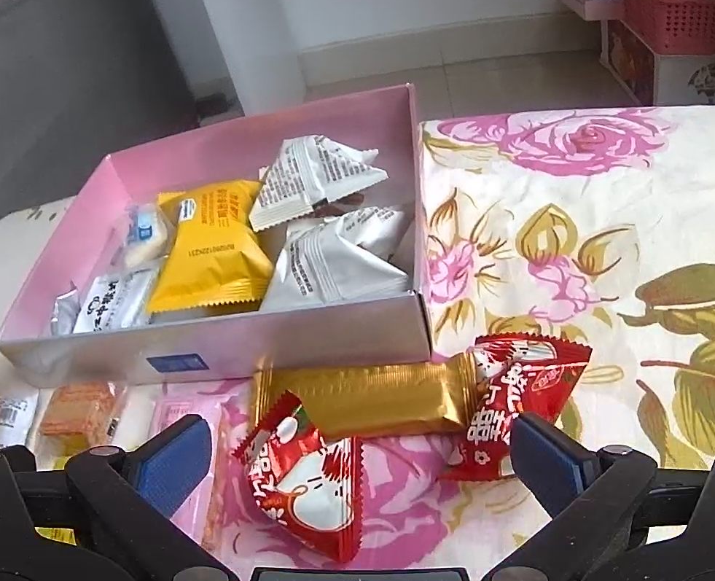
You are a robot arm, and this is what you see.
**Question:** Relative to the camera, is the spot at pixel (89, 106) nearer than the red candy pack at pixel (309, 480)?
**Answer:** No.

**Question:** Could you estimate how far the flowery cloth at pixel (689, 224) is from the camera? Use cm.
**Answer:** 27.2 centimetres.

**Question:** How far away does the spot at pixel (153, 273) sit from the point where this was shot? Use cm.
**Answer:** 32.3 centimetres.

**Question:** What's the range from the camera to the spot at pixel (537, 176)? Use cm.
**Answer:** 32.9 centimetres.

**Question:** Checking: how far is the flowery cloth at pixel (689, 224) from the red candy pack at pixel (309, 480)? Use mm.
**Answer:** 248 millimetres.

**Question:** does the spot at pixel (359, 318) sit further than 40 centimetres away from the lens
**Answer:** No.

